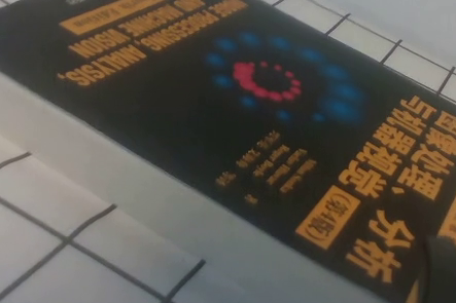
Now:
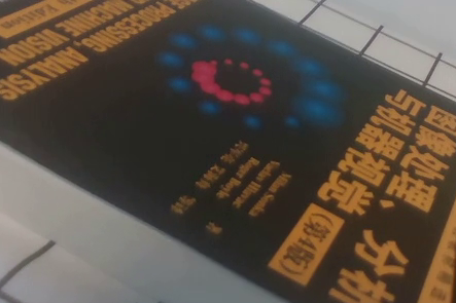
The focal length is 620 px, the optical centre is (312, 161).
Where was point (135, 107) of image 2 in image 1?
[186, 97]
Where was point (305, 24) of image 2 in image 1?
[331, 35]
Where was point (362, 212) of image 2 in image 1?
[376, 195]
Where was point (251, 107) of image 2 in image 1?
[283, 103]
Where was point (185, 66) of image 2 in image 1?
[228, 66]
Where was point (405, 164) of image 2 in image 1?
[415, 159]
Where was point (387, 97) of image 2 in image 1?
[402, 101]
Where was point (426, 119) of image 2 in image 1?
[436, 122]
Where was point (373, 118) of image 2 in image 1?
[388, 119]
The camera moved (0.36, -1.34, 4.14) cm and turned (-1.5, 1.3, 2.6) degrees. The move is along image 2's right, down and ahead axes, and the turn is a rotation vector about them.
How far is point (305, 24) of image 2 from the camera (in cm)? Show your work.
In image 1: (331, 35)
Lens distortion: small
With the camera's turn undone = (331, 35) rotated by (1.5, -1.3, -2.6) degrees = (311, 18)
Parallax in x = 311 − 305 = 6 px, too small to triangulate
Depth by eye ≈ 43.7 cm
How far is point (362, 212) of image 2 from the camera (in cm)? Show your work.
In image 1: (376, 195)
Lens distortion: small
With the camera's turn undone = (376, 195) rotated by (1.5, -1.3, -2.6) degrees = (363, 176)
Parallax in y = 176 − 212 = -36 px
Pixels from centre = 176 − 161 = 15 px
Depth = (focal length × move down − pixels from centre × move ahead) ÷ parallax = (620 × (-1.34) − 15 × 4.14) ÷ (-36) = (-830.8 − 62.1) ÷ (-36) = -892.9 ÷ (-36) = 24.8 cm
